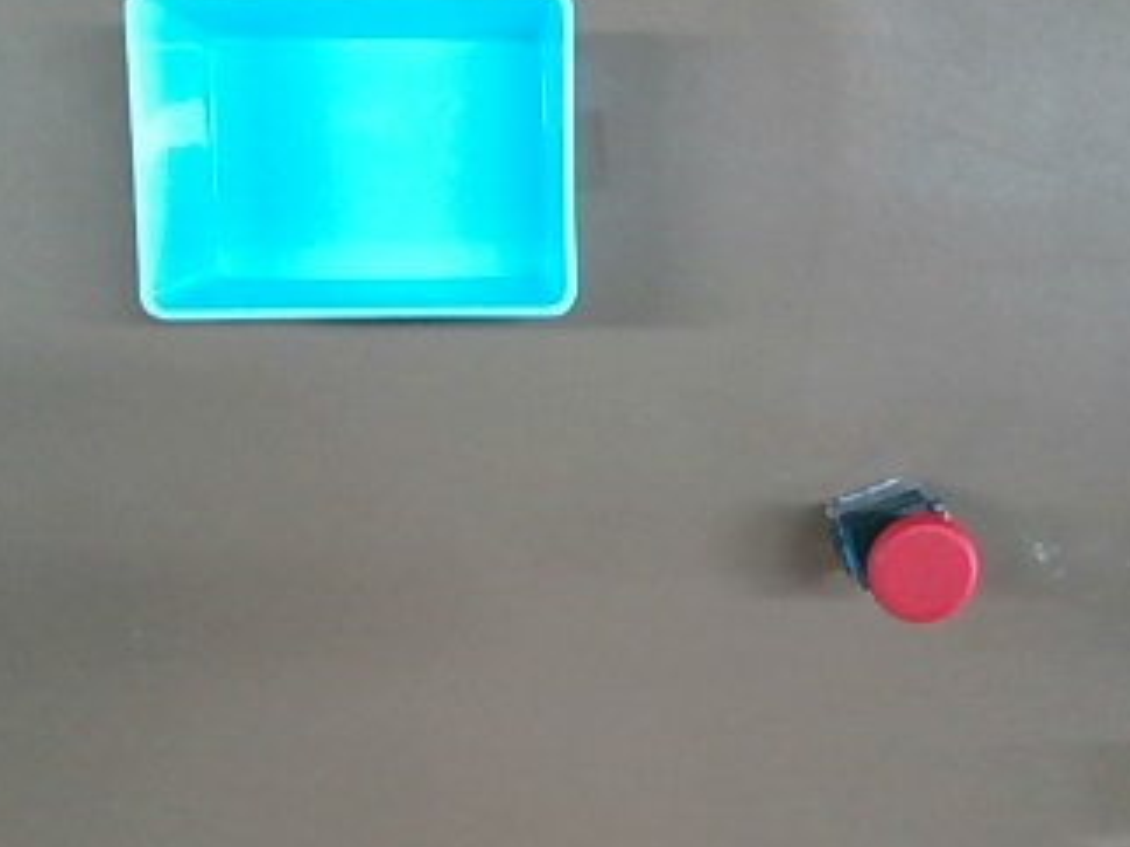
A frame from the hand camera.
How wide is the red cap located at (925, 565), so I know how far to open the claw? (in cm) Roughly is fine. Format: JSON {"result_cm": 4}
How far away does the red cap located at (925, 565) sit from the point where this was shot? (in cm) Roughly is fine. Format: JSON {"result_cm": 47}
